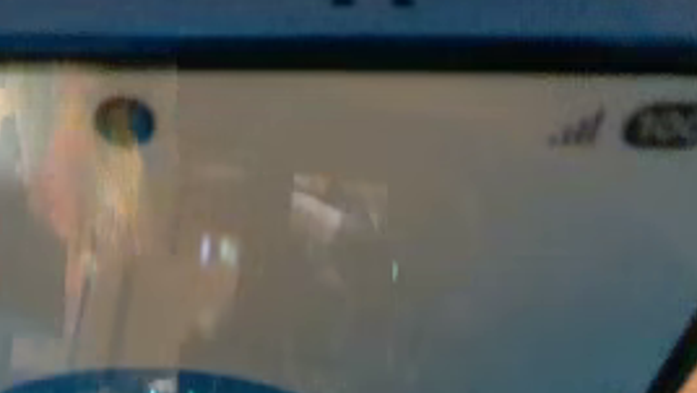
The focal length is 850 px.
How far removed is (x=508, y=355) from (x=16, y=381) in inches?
1.45

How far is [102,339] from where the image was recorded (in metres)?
0.060

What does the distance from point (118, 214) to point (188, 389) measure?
0.018 meters

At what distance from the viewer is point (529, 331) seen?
62 millimetres

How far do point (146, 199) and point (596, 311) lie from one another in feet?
0.103

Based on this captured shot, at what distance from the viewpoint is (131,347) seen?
6.0cm

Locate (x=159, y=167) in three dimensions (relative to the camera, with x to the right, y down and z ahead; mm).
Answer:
(-12, -2, 51)

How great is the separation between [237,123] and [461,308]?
2.1 centimetres

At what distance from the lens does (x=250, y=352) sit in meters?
0.061

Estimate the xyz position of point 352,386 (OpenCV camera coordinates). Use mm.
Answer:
(0, 14, 64)

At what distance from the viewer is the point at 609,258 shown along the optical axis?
0.190 feet

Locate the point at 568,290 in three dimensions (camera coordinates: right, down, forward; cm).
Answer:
(1.4, 0.6, 5.9)

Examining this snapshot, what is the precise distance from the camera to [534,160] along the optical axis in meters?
0.053

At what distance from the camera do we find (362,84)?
4.9 centimetres

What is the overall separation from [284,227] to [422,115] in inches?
0.44

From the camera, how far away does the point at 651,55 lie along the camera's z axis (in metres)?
0.050

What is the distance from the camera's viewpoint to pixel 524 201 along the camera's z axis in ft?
0.180
